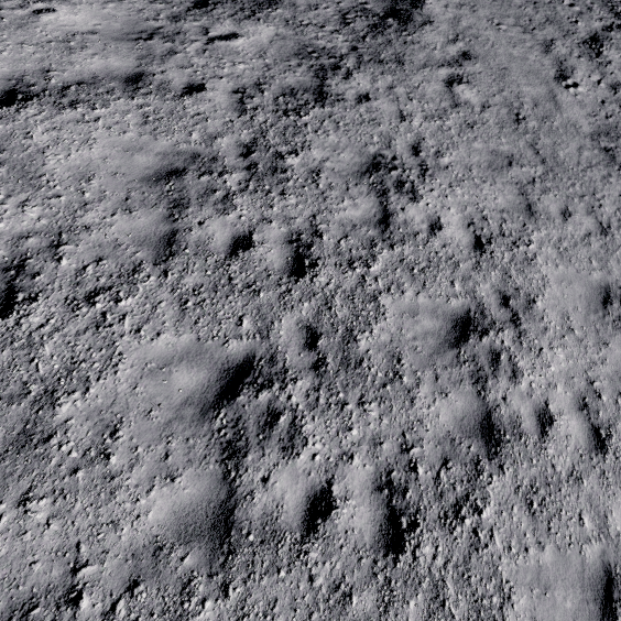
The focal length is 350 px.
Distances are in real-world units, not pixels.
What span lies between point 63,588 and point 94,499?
0.79 meters

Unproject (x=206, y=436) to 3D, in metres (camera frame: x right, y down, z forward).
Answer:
(-1.31, 1.59, 4.37)

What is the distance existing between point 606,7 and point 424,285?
19552mm

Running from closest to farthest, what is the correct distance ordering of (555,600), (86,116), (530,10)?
(555,600), (86,116), (530,10)

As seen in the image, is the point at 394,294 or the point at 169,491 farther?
the point at 394,294

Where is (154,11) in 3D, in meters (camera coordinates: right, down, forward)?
(-3.70, -7.08, 8.49)

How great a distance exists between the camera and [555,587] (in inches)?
182

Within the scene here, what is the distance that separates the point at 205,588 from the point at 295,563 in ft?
3.30

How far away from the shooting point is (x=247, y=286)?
5574mm

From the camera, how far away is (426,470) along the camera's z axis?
4919 mm

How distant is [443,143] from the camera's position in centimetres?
907

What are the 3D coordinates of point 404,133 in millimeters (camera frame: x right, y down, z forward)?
(2303, -4326, 8832)

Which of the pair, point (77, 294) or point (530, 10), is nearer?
point (77, 294)

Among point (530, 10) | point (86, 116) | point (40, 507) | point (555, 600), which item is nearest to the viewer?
point (40, 507)

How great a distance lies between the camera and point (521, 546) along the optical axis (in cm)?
477

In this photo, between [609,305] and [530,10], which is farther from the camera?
[530,10]

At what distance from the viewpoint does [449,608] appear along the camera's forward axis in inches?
165

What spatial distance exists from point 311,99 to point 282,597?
9385mm

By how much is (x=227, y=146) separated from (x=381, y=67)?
232 inches

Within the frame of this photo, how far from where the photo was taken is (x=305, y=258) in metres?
6.16

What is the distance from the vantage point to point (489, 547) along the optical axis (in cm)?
464

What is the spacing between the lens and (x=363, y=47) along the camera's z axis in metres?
10.3

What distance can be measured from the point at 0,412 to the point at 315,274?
456cm
